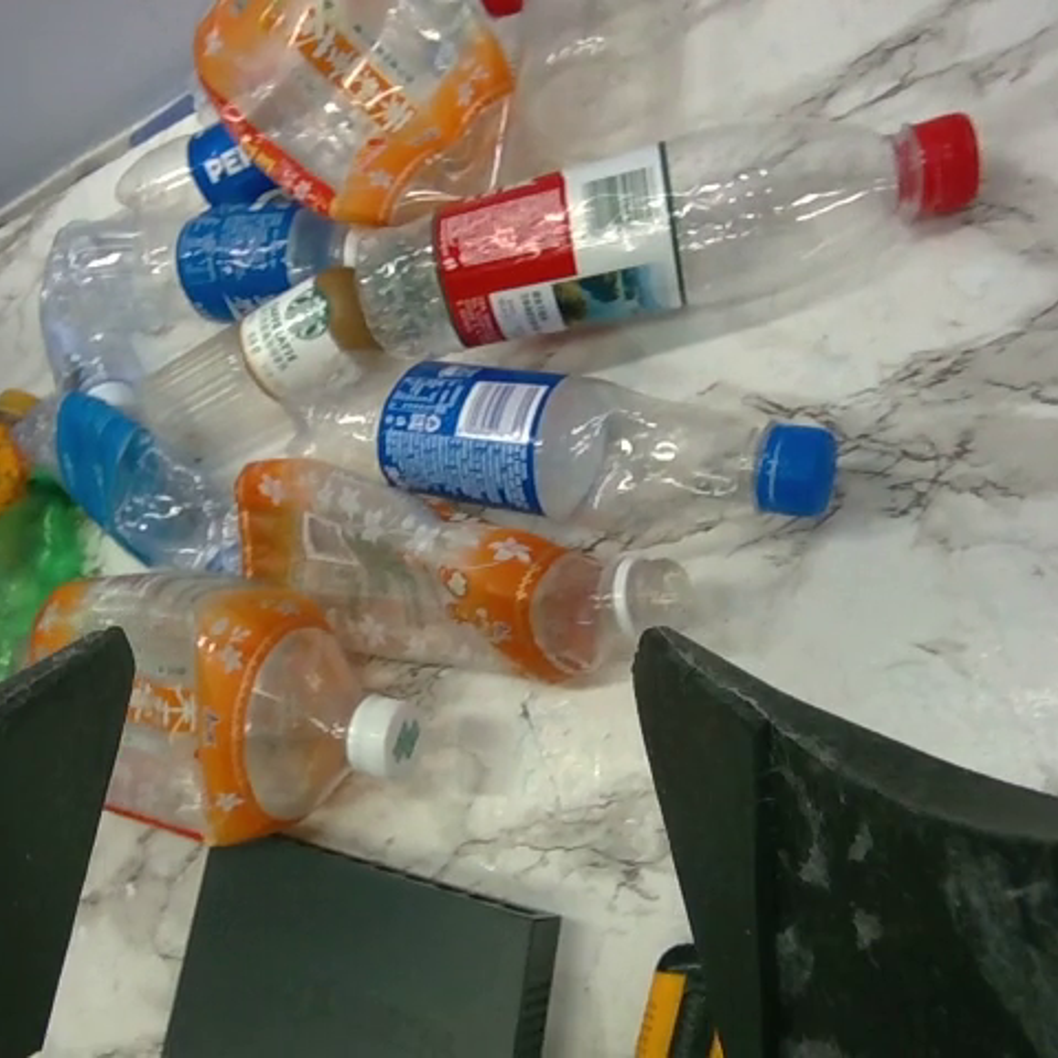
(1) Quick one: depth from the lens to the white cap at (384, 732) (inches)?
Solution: Approximately 12.4in.
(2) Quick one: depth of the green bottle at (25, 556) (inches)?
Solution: Approximately 20.7in.
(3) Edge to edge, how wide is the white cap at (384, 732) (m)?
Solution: Around 0.027m, I'd say.
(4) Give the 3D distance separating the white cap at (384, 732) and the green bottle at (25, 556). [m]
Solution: Around 0.315m, point to point.
